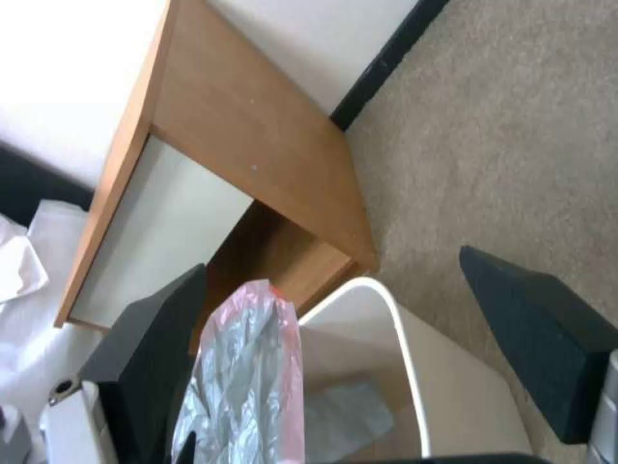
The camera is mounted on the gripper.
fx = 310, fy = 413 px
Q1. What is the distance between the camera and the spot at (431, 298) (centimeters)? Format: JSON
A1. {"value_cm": 52}

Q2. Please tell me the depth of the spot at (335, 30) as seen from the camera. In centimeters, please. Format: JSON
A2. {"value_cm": 65}

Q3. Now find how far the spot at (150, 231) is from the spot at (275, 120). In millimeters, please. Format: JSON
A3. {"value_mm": 254}

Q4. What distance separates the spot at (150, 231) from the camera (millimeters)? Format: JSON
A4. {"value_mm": 452}

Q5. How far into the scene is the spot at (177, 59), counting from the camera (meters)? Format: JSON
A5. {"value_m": 0.44}

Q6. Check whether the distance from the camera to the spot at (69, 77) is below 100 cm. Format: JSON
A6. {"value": true}

